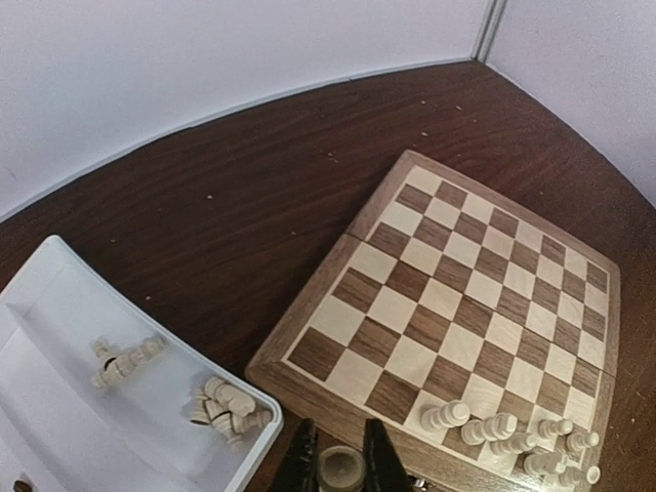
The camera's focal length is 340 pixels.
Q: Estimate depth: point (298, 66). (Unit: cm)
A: I'd estimate 46.0 cm.
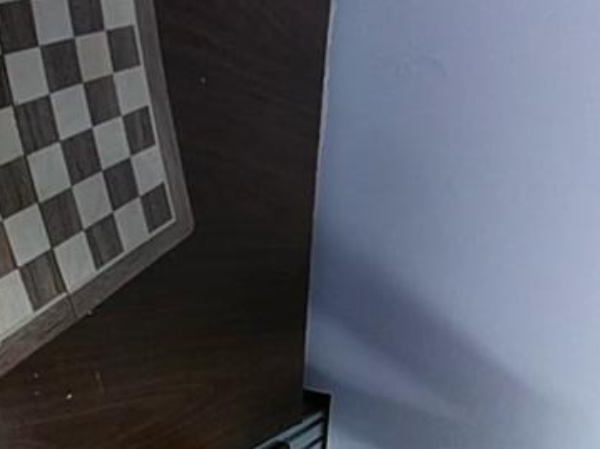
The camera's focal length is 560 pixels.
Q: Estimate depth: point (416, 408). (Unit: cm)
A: I'd estimate 71.8 cm.
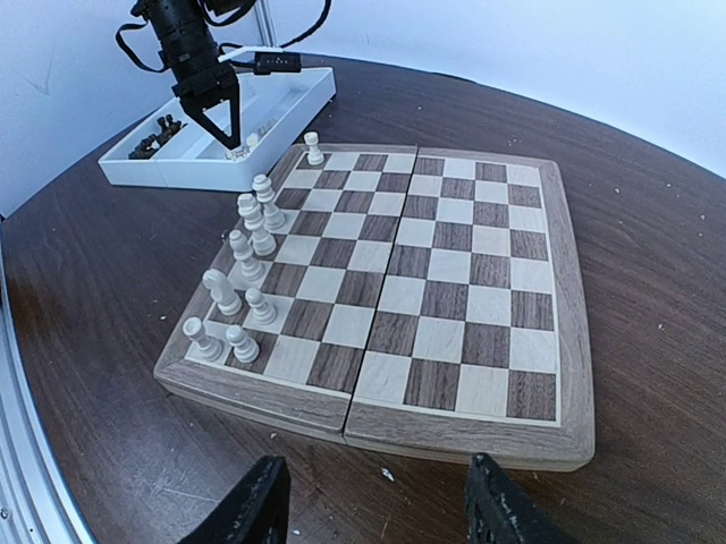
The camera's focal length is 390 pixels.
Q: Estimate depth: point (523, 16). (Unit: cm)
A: I'd estimate 45.0 cm.
